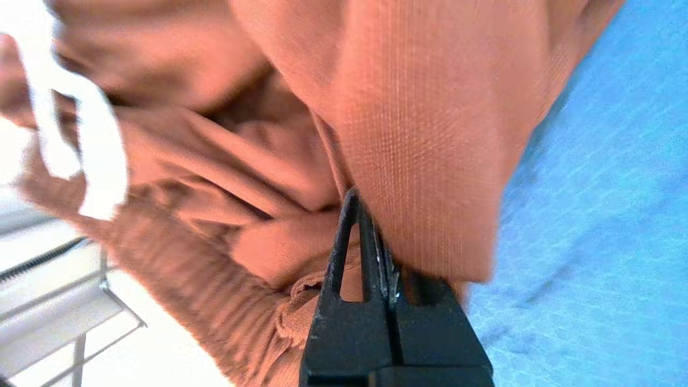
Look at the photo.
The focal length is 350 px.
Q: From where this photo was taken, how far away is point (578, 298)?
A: Its depth is about 141 mm.
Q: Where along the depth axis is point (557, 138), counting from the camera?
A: Maybe 129 mm.
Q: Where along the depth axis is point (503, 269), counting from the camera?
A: Around 151 mm.
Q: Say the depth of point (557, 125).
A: Roughly 127 mm.
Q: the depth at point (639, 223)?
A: Close to 125 mm.
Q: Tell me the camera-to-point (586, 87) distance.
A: Its depth is about 118 mm.
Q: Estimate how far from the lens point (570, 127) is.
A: 126 mm.
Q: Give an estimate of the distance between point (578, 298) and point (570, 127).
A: I'd say 70 mm.
